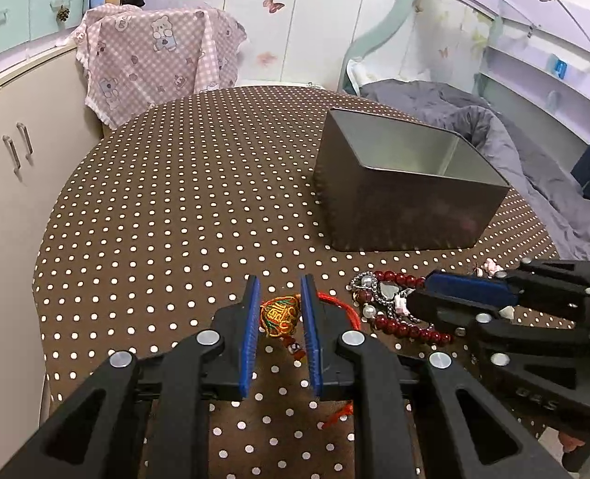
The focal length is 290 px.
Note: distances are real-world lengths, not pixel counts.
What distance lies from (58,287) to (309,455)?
0.543 feet

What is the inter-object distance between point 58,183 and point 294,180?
0.805 meters

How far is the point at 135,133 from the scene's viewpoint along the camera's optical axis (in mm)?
262

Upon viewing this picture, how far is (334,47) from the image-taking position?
1.403 m

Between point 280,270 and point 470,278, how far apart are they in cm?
11.3

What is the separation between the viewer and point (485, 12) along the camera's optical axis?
3.932 feet

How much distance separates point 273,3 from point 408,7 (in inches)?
32.57

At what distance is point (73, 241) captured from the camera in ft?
0.505

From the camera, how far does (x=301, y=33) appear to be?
1.314 meters

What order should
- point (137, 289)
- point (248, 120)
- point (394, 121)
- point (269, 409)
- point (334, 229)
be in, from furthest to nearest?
point (248, 120), point (394, 121), point (334, 229), point (137, 289), point (269, 409)

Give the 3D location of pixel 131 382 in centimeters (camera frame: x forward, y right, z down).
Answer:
(5.8, -4.1, 3.8)

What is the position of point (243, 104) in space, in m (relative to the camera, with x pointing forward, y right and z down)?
(0.354, -0.069, -0.183)

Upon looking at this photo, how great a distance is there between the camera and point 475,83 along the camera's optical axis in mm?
1638

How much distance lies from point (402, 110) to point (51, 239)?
1.399m

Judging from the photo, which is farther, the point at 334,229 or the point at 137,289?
the point at 334,229

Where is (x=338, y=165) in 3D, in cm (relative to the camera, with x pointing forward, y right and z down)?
(18.2, 2.9, -4.8)

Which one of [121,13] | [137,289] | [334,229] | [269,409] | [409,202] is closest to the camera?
[269,409]

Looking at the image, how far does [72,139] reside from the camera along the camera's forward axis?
0.673 meters

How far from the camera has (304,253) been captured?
0.615 ft

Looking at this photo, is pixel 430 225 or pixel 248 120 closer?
pixel 430 225

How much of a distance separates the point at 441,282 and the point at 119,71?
1.058m

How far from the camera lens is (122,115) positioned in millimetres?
822

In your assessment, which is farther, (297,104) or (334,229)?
(297,104)
